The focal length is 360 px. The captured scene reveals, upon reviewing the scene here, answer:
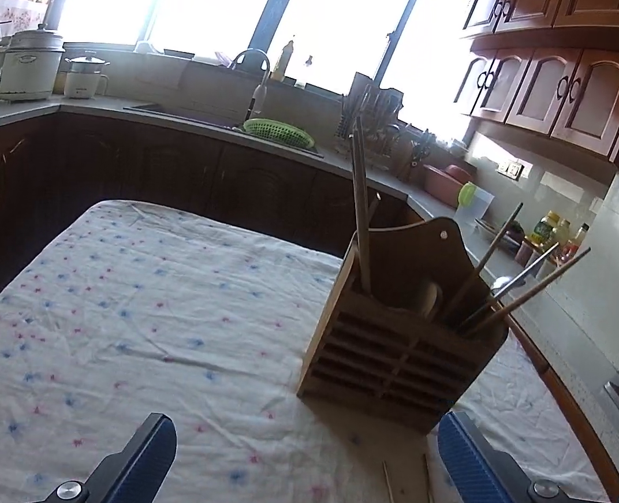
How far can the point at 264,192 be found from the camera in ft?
4.872

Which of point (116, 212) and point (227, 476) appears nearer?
point (227, 476)

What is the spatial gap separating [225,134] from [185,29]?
95.2 cm

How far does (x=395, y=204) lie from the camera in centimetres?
140.9

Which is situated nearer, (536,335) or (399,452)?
(399,452)

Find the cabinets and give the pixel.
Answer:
(13, 200)

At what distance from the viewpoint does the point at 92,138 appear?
1288mm

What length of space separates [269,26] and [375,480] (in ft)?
6.749

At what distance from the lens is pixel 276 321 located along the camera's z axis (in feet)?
1.527

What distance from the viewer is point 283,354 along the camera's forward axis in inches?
16.17

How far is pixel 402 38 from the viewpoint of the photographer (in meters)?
1.741

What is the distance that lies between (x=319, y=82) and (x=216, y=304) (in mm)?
1715

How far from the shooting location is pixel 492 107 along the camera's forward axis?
1.673 meters

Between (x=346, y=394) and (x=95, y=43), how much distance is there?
232.3 centimetres

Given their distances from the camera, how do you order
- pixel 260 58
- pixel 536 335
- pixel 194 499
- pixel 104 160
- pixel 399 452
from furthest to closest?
pixel 260 58 > pixel 104 160 > pixel 536 335 > pixel 399 452 > pixel 194 499

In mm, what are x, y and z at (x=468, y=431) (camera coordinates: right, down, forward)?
(49, 52, 92)

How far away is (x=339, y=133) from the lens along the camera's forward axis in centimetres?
181.3

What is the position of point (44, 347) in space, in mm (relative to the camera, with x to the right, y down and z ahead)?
(-266, 84, 280)
